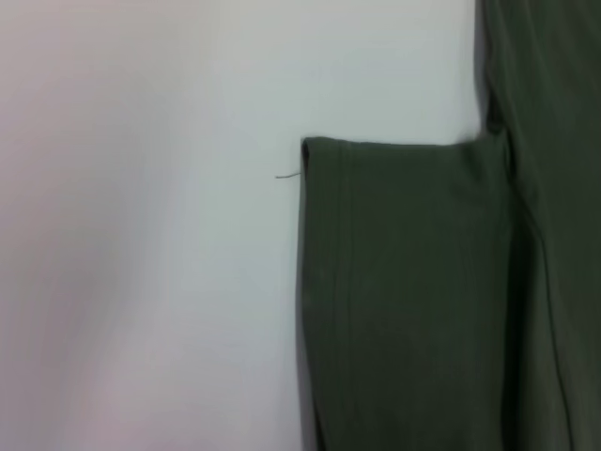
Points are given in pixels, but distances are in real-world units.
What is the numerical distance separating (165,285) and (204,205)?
3.1 cm

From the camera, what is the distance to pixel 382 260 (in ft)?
0.757

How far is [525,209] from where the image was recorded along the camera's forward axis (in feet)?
0.878

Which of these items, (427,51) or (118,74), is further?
(427,51)

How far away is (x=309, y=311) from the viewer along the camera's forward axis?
8.25 inches

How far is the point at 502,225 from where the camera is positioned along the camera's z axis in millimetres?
265

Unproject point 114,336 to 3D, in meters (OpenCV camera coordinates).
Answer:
(-0.055, 0.033, 0.176)

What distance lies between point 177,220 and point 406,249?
98 mm

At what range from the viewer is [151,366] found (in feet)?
0.579

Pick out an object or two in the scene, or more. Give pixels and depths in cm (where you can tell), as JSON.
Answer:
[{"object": "sleeve", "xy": [405, 291], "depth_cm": 23.1}, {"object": "loose thread", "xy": [288, 177]}]

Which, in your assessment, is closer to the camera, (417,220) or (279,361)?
(279,361)

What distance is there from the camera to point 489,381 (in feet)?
0.782

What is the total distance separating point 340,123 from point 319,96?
1.4cm

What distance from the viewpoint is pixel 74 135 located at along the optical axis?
18.8cm

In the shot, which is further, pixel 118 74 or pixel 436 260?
pixel 436 260

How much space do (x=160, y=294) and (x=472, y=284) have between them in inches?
5.37

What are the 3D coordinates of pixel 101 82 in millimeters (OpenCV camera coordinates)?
(-65, -50, 196)

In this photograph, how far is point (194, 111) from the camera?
0.206m
